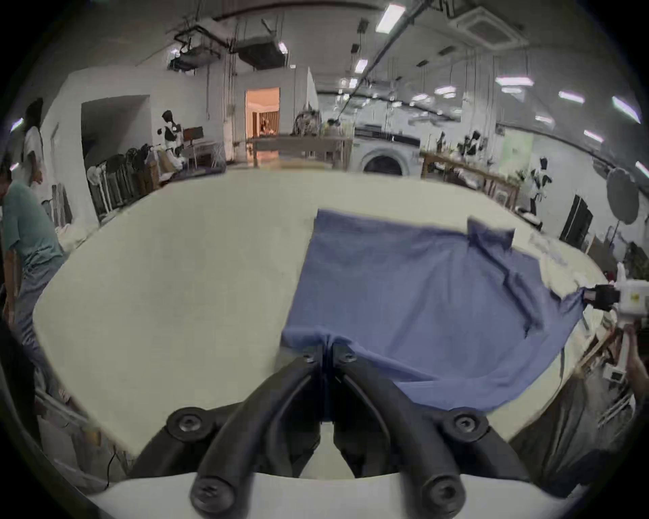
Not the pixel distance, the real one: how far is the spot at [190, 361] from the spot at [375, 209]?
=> I'd say 55.9 centimeters.
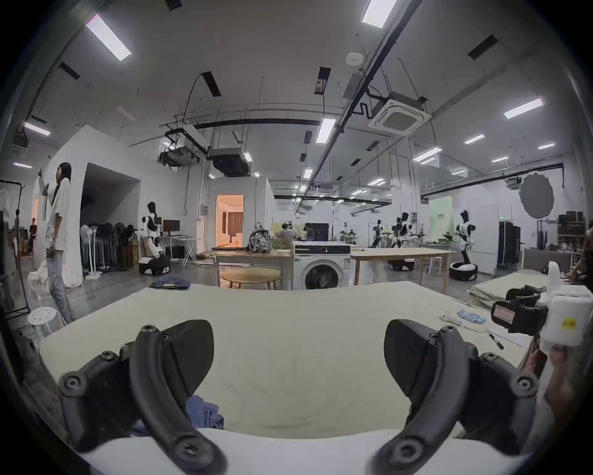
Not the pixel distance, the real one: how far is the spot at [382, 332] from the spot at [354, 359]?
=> I'd say 21.7 centimeters.
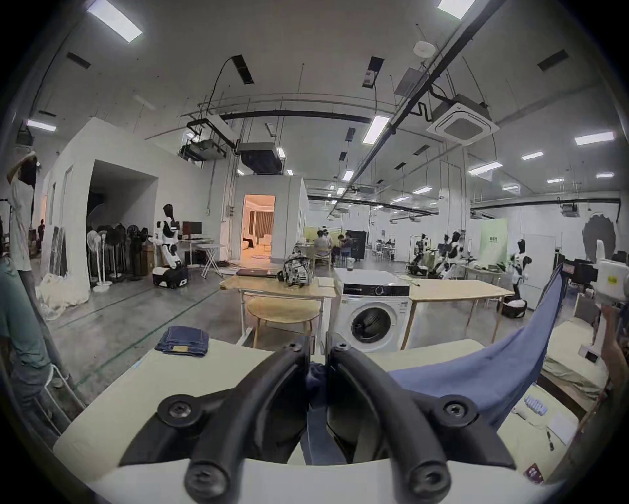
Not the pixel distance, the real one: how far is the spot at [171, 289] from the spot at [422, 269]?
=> I'd say 710.1 centimeters.
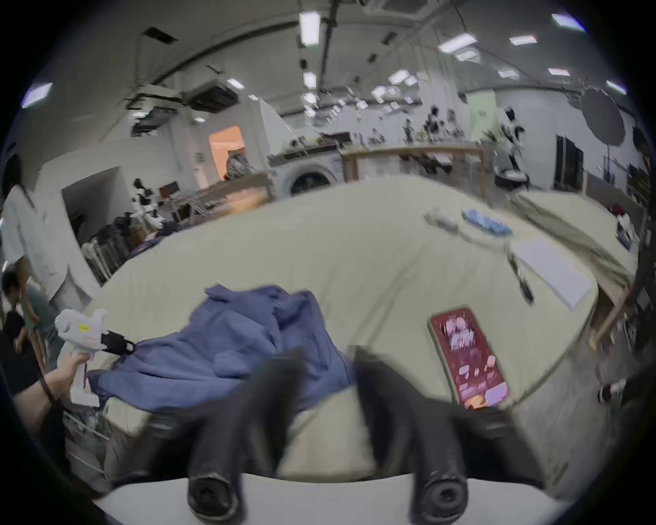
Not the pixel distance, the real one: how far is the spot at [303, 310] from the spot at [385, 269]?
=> I'd say 17.9 centimeters.
